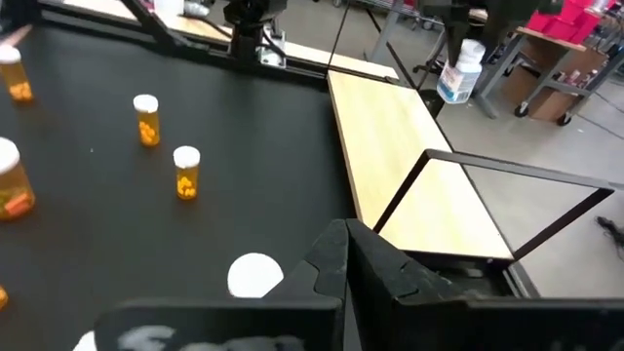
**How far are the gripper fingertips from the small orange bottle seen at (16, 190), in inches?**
approx. 13.3 in

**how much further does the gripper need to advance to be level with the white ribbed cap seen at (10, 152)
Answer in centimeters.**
approx. 17.0 cm

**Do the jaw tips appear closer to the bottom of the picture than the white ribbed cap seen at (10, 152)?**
yes

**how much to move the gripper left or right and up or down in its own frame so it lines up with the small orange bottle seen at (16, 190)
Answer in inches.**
left: 11.2 in; down: 2.3 in

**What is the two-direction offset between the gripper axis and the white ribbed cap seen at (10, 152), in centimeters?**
left: 27.9 cm; down: 2.2 cm

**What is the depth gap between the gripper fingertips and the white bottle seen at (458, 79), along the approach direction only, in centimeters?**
approx. 39.8 cm

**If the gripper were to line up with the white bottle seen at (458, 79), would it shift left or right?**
right

